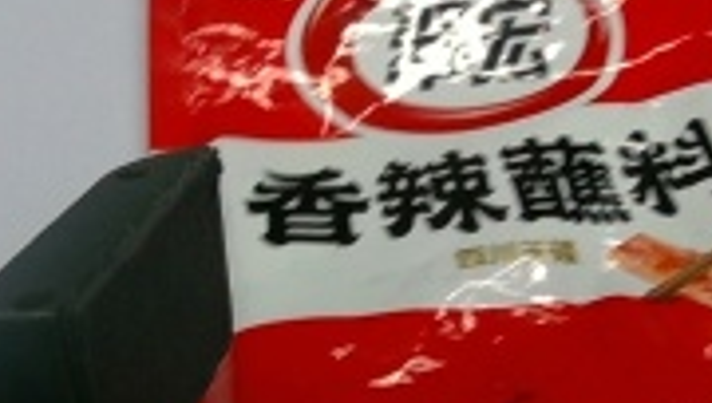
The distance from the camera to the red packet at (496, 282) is 170 millimetres.
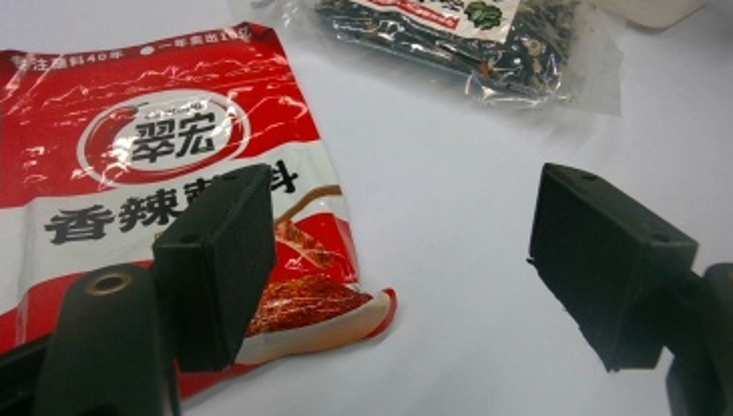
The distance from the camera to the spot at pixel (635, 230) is 76 millimetres.
